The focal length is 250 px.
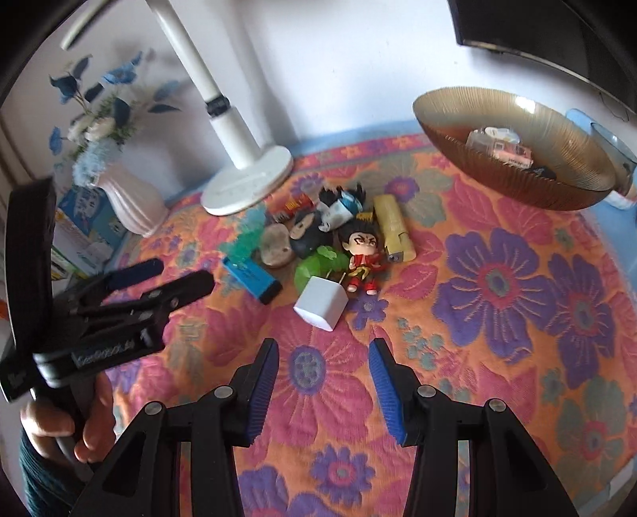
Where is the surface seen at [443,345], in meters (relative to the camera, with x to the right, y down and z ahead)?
(0.083, 0.043, 0.149)

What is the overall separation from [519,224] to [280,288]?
23.9 centimetres

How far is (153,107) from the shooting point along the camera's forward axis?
0.882 feet

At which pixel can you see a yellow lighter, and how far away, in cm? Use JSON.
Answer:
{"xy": [392, 229], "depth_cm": 20.1}

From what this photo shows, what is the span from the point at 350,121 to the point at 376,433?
45.3 centimetres

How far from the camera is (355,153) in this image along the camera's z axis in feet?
1.00

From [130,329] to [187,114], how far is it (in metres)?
0.43

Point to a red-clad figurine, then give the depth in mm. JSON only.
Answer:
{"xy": [363, 255], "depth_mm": 188}

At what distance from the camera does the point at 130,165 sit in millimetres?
384

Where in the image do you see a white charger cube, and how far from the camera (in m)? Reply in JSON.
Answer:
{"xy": [321, 302], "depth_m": 0.167}

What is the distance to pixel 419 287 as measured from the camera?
7.00 inches

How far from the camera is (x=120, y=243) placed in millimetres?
455

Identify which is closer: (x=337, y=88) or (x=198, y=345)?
(x=198, y=345)

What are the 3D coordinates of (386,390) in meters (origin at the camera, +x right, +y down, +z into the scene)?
(0.025, 0.042, 0.086)

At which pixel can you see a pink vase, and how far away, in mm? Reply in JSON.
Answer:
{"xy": [131, 203], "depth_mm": 317}

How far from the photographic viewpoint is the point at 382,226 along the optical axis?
208 millimetres

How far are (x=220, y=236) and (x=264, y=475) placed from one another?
0.27 meters

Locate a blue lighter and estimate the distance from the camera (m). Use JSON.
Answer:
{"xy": [252, 280], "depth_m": 0.216}

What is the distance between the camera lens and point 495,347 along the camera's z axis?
5.26 inches

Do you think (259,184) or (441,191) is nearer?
(441,191)

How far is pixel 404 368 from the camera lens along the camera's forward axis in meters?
0.09

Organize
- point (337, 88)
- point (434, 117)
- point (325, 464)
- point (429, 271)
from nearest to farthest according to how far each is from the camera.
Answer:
1. point (325, 464)
2. point (429, 271)
3. point (434, 117)
4. point (337, 88)

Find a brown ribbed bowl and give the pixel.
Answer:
(557,187)
